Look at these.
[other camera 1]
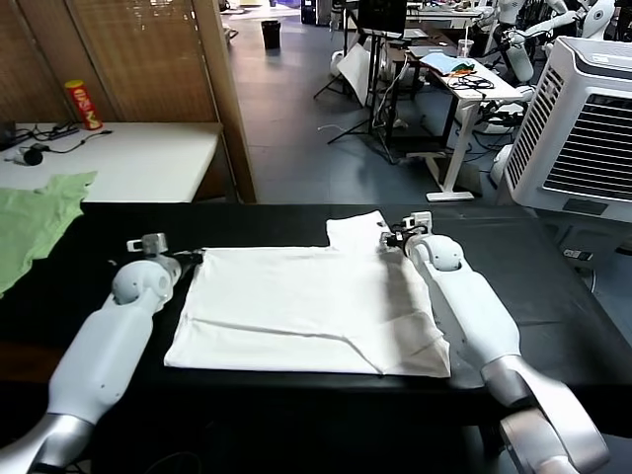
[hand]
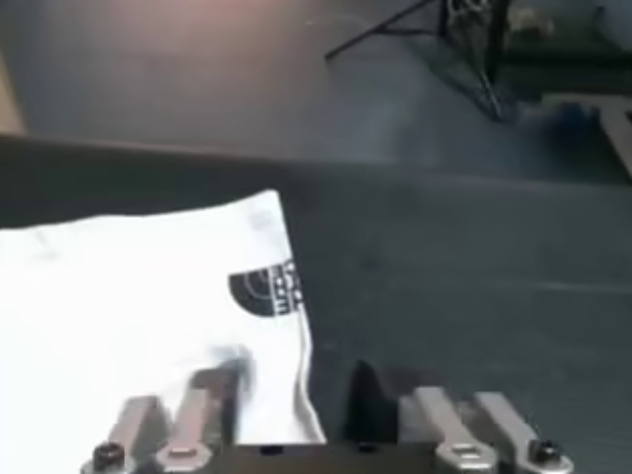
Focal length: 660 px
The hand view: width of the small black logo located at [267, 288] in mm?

26

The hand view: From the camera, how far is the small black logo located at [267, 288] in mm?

258

